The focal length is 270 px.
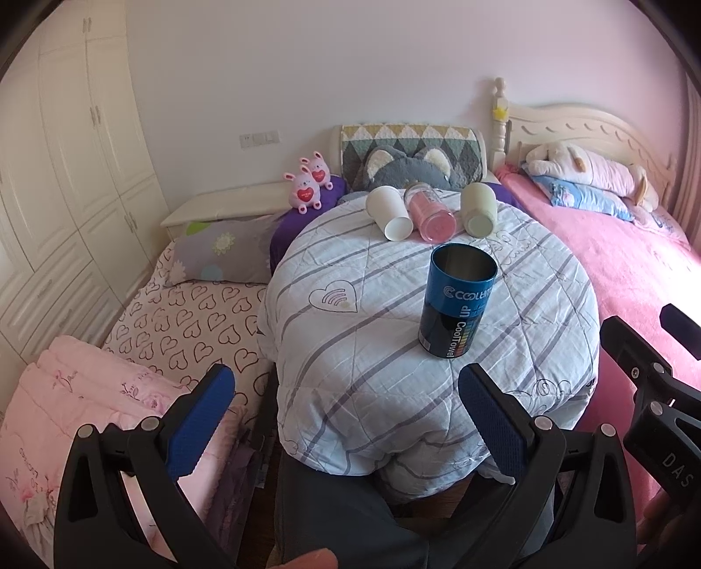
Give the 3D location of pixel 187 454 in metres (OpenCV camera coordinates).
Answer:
(-0.051, 0.054, 0.065)

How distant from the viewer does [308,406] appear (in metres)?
0.316

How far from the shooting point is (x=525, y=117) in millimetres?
961

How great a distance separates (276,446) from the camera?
2.748ft

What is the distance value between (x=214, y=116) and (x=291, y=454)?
1772 millimetres

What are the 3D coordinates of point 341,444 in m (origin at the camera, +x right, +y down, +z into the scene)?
(-0.004, 0.213, 0.325)

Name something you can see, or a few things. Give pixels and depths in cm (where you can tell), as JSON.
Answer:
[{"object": "striped quilt", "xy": [350, 332], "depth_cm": 32.4}, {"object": "blue tin cup", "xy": [458, 301], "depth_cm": 22.8}, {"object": "grey cat cushion", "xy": [409, 168], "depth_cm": 103.5}, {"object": "white wardrobe", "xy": [65, 174]}]

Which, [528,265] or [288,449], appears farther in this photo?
[528,265]

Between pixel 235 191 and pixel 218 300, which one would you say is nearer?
pixel 218 300

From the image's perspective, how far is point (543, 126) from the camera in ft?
3.130

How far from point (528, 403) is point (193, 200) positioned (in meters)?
2.011

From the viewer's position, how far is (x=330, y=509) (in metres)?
0.294

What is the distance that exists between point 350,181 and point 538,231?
3.046ft

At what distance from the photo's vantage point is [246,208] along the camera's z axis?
4.344 feet

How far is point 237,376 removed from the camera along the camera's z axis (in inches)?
30.86

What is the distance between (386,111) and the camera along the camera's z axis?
3.839 ft

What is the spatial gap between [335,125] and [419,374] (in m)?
1.396
